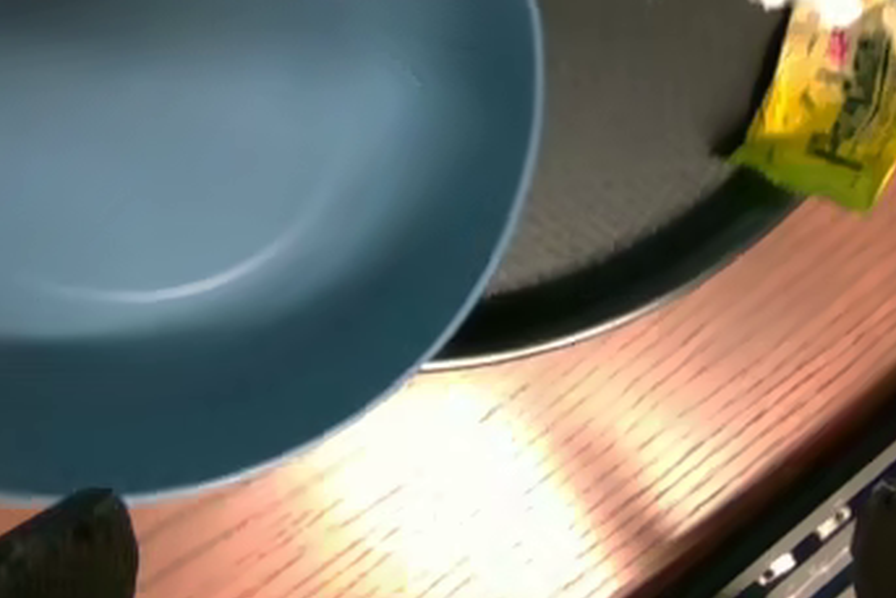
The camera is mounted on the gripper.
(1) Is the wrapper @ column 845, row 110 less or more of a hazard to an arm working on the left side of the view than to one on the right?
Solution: Less.
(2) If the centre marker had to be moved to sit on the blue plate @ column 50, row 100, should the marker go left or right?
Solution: Left.
